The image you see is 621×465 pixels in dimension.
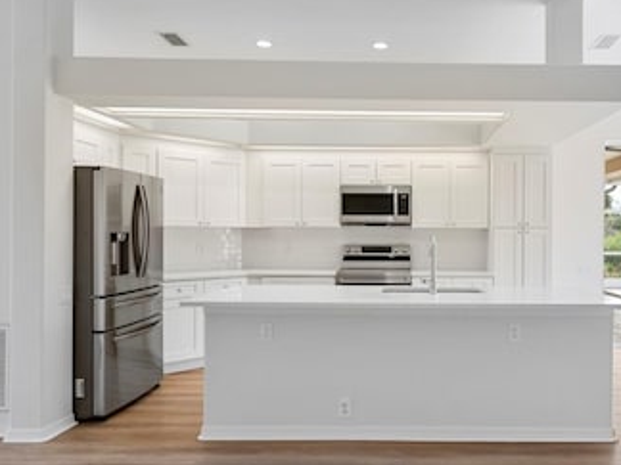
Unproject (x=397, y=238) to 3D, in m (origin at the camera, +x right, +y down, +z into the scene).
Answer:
(1.02, 0.07, 7.85)

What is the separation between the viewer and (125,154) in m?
6.71

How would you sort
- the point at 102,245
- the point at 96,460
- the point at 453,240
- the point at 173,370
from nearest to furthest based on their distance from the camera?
the point at 96,460, the point at 102,245, the point at 173,370, the point at 453,240

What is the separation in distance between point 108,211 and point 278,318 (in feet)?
4.74

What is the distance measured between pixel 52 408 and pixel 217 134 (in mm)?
3491

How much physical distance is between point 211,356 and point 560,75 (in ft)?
9.55

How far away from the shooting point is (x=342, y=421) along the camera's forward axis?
440cm

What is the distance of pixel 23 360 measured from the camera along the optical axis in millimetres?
4509

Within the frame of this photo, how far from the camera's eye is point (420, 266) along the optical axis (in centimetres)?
777

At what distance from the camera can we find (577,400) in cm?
422

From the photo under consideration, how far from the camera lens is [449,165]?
749 centimetres

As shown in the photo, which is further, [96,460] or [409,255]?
[409,255]

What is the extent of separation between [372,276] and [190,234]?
6.60 ft

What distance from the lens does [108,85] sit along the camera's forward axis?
4573 millimetres

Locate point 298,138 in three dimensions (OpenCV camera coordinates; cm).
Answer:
(-11, -103, 757)

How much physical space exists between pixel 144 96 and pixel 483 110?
2.27m

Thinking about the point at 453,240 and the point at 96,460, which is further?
the point at 453,240

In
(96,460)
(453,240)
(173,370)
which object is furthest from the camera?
(453,240)

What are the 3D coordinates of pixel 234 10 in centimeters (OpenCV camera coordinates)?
(-54, -163, 513)

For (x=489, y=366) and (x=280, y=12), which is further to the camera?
(x=280, y=12)

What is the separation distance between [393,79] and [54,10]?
2189 mm

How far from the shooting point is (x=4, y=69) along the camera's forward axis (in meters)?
4.57

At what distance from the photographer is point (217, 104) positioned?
4.82 meters
